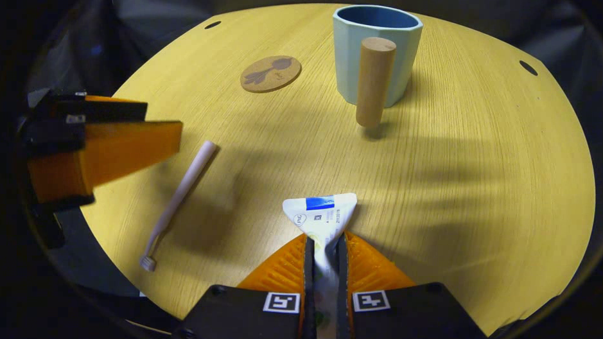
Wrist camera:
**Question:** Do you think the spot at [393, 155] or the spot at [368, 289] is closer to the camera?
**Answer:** the spot at [368, 289]

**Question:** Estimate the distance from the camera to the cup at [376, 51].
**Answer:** approximately 9.7 cm

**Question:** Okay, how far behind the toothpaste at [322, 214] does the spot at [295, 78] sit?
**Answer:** approximately 10.0 cm

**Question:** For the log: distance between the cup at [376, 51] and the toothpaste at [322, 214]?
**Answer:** approximately 12.4 cm

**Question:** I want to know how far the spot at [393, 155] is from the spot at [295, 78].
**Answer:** approximately 16.3 cm

